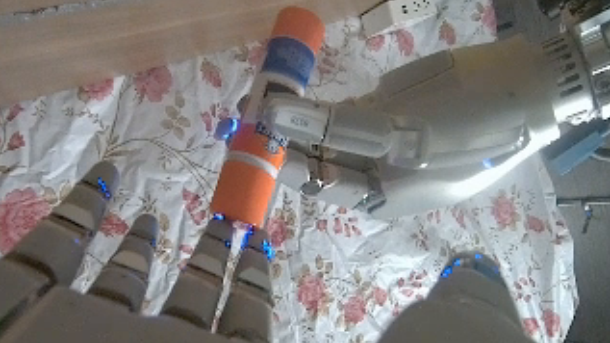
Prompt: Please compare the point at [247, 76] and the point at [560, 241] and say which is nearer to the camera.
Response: the point at [247, 76]

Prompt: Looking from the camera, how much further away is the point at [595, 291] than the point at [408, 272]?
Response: 123.0 centimeters

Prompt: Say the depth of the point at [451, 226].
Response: 94.9 centimeters

